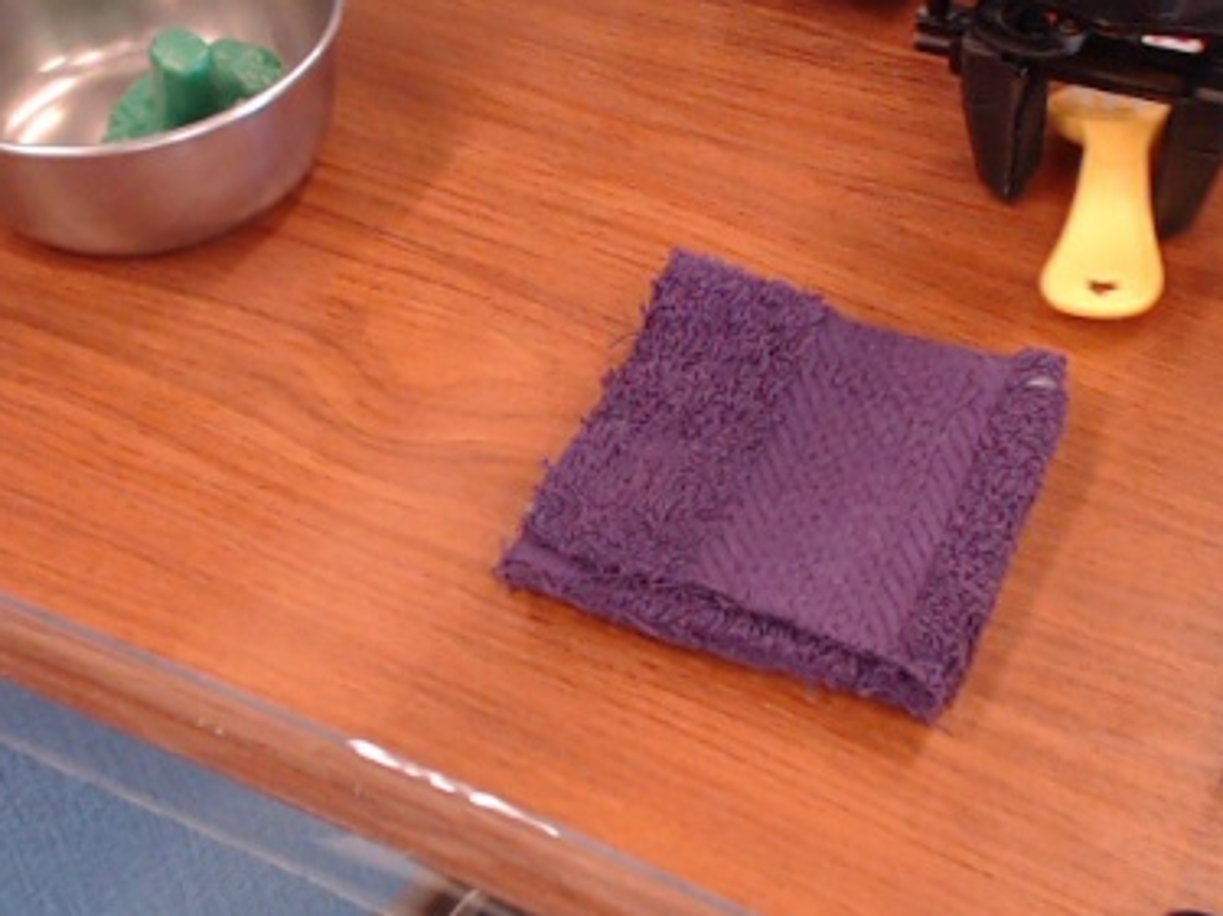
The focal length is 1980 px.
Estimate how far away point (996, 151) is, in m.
0.517
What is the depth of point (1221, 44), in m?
0.485
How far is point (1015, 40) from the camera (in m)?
0.502
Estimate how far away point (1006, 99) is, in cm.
50.3
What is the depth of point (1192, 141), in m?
0.488
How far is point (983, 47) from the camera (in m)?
0.497
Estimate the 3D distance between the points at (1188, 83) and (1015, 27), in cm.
4.5
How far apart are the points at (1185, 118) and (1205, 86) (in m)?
0.009
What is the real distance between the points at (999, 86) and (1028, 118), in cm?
2.8
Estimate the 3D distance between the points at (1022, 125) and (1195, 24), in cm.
6.1
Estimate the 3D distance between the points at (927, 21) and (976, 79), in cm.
2.1
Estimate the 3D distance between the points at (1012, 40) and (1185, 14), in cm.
4.5
